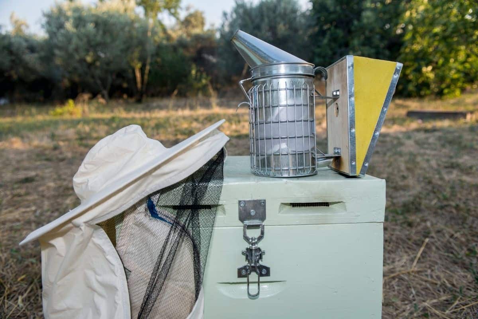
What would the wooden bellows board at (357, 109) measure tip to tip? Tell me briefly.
Roughly 7.2 inches.
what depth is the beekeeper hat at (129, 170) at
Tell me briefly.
That's 29.7 inches.
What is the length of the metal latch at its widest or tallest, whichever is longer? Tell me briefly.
around 5.8 inches
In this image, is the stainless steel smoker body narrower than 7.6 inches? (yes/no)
Yes.
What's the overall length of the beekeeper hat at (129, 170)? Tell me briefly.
Somewhere around 14.0 inches.
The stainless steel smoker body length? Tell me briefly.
Roughly 8.4 inches.
